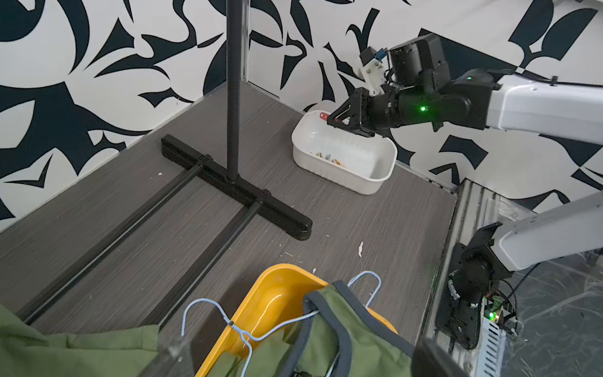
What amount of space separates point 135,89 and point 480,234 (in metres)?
0.755

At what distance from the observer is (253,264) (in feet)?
1.942

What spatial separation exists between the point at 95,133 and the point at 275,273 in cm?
47.3

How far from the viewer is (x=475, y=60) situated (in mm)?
668

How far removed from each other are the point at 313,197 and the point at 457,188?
422 mm

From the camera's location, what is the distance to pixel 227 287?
55.5 centimetres

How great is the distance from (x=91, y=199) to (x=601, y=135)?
0.804 m

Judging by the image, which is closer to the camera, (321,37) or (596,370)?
(596,370)

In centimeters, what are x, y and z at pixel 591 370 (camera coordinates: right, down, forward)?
(51.5, 30.2, 57.4)

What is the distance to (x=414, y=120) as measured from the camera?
0.495m

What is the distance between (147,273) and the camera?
546mm

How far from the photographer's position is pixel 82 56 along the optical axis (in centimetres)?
55.5

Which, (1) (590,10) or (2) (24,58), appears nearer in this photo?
(2) (24,58)

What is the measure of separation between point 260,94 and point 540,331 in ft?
2.726

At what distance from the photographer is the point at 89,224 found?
1.917 feet

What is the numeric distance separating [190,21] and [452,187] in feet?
2.590

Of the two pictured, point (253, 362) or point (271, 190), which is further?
point (271, 190)

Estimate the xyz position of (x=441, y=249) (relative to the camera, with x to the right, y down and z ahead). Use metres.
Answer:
(0.304, 0.122, 0.692)

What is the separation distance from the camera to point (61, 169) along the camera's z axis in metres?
0.612

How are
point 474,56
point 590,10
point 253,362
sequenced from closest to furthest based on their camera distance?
1. point 253,362
2. point 590,10
3. point 474,56

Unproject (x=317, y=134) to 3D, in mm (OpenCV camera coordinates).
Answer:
(42, -136, 835)

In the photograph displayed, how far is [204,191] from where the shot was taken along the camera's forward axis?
67.3cm

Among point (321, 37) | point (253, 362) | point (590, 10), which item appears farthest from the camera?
point (321, 37)
